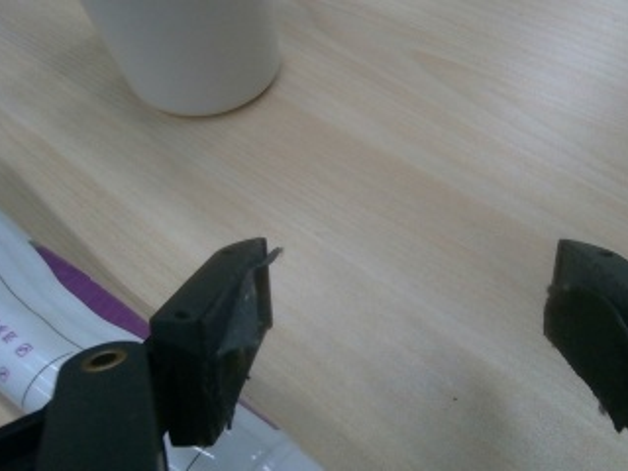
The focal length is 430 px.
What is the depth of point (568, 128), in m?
0.19
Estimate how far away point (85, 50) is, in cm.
21.8
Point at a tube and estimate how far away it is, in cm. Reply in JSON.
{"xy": [2, 316], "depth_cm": 10.8}
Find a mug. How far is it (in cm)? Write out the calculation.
Location: (191, 48)
Opposite edges: (114, 57), (279, 57)
Size in pixels = 279 - 114 = 165 px
Actual size ~ 6.7 cm
Depth = focal length * actual size / size in pixels = 430 * 6.7 / 165 = 17.5 cm
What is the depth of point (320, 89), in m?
0.20
